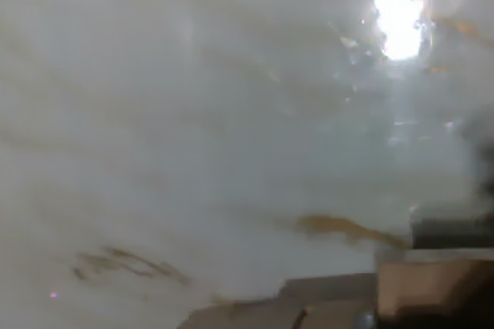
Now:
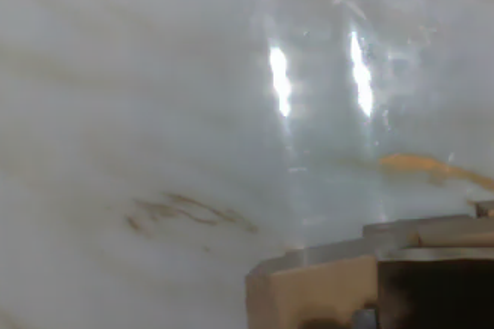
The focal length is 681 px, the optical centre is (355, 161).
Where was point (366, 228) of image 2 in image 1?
[288, 282]
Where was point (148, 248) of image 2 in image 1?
[94, 296]
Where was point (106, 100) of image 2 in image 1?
[50, 162]
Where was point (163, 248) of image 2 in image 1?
[107, 296]
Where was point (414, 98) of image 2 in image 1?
[332, 166]
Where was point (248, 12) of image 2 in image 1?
[176, 82]
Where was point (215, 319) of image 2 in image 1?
out of view
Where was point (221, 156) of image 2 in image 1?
[155, 215]
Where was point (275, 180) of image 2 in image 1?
[205, 238]
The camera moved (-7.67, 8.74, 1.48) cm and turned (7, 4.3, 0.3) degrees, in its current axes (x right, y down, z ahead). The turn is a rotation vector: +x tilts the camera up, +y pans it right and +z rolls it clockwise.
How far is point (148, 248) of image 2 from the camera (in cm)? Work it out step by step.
Same point in image 1: (94, 296)
Lens distortion: small
Corrected for the turn = (94, 296) rotated by (-7, -4.3, -0.3) degrees = (24, 393)
Disparity in y = 393 - 248 = 145 px
Pixels from centre = 393 - 161 = 232 px
Depth = (focal length * move down - pixels from centre * move ahead) / disparity = (681 * 8.74 - 232 * 1.48) / 145 = (5951.94 - 343.36) / 145 = 5608.58 / 145 = 38.7 cm
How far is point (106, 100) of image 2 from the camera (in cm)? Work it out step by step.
Same point in image 1: (50, 162)
Lens distortion: small
Corrected for the turn = (50, 162) rotated by (-7, -4.3, -0.3) degrees = (-16, 249)
Disparity in y = 249 - 100 = 149 px
Pixels from centre = 249 - 161 = 88 px
Depth = (focal length * move down - pixels from centre * move ahead) / disparity = (681 * 8.74 - 88 * 1.48) / 149 = (5951.94 - 130.24) / 149 = 5821.7 / 149 = 39.1 cm
